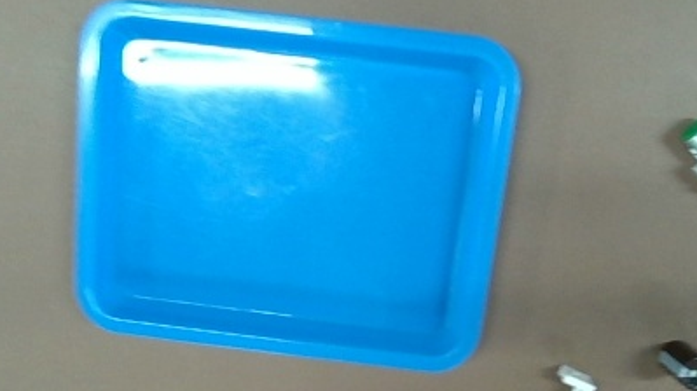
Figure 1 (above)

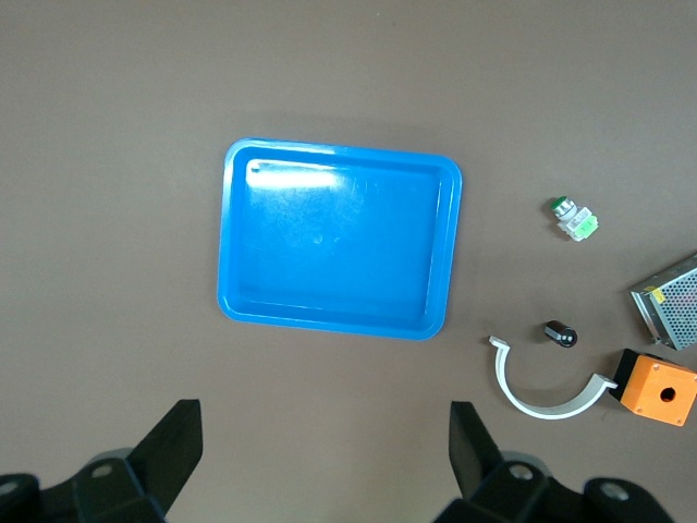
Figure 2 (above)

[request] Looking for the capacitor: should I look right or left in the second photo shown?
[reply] right
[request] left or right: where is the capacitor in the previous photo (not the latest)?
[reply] right
